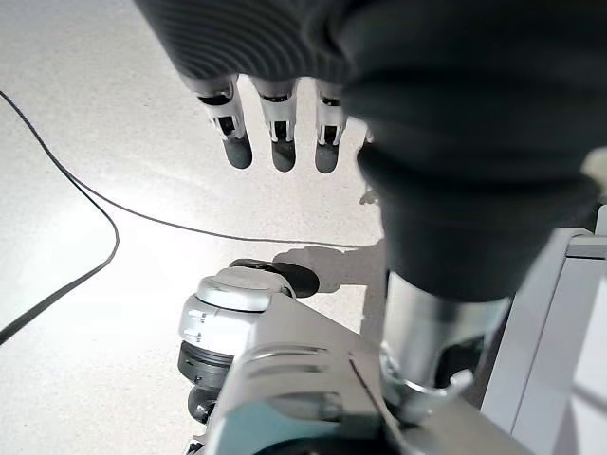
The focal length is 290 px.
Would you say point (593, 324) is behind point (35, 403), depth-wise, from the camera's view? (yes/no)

no

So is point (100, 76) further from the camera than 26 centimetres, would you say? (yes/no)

yes

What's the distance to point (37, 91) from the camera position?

55.9 centimetres from the camera.

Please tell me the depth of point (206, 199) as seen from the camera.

59.5 centimetres, roughly.

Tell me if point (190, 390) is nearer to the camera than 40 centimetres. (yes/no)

no

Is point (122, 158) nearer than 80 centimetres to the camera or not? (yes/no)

yes

